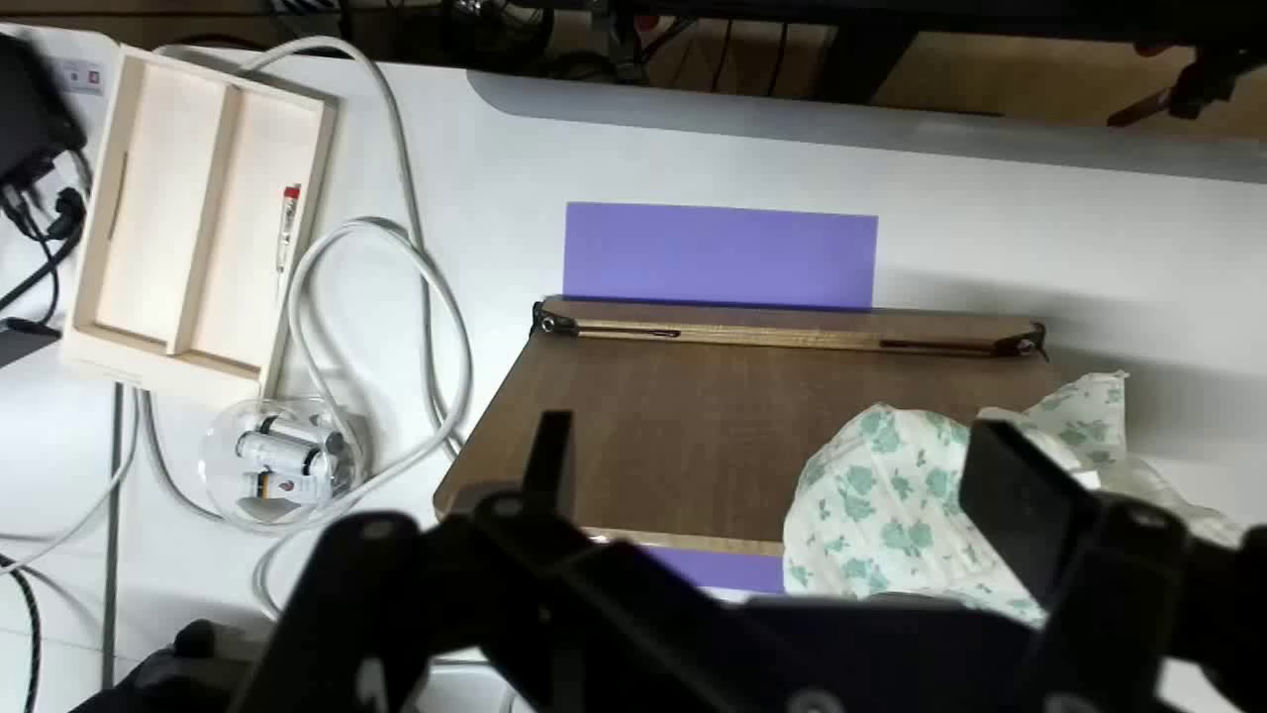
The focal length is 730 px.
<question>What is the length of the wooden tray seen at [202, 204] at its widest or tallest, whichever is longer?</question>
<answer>28.8 centimeters</answer>
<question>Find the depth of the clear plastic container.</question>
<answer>62.0 centimeters</answer>
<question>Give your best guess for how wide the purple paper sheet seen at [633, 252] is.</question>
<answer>7.8 centimeters</answer>
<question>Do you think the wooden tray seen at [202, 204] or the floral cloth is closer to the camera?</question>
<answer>the floral cloth</answer>
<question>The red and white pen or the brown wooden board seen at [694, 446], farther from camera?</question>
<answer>the red and white pen</answer>
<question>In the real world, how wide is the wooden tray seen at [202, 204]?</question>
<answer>18.7 centimeters</answer>
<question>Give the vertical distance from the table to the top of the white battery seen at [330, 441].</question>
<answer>4.2 centimeters</answer>
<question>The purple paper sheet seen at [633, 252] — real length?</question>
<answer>25.8 centimeters</answer>
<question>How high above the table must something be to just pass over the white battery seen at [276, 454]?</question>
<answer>5.9 centimeters</answer>
